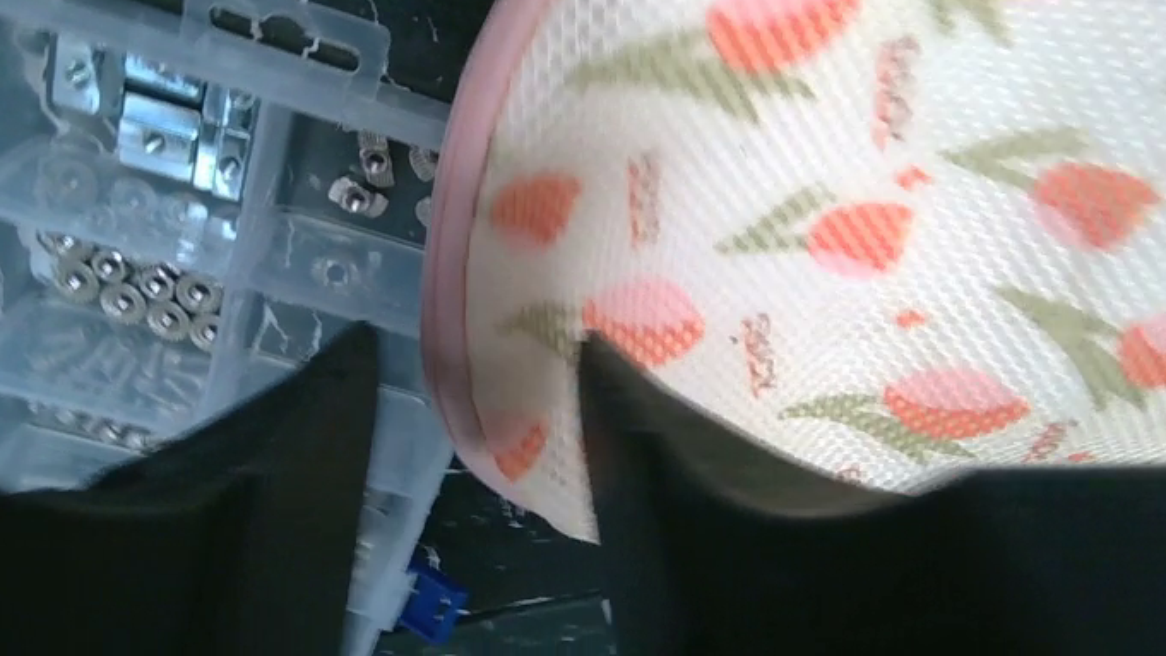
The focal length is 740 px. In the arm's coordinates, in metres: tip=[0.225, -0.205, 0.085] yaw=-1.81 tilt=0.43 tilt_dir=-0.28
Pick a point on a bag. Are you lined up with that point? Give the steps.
Bag: at (834, 163)
Going straight down, the gripper lands at: (474, 336)
Offset right in the picture: about 0.072 m
Offset up in the picture: about 0.032 m
Picture right, in the arm's axes = (cos(yaw), sin(yaw)) = (cos(-1.81), sin(-1.81)) = (-0.237, -0.972)
Picture up, in the arm's axes = (-sin(yaw), cos(yaw)) = (0.972, -0.237)
Move = offset right * picture right + offset up * picture up = 0.072 * (-0.237, -0.972) + 0.032 * (0.972, -0.237) = (0.014, -0.078) m
Goal = tip + move = (0.225, -0.205) + (0.014, -0.078) = (0.239, -0.283) m
Length of the move = sqrt(0.014^2 + (-0.078)^2) = 0.079 m
Lined up (within 0.02 m)? 0.079 >= 0.02, so no
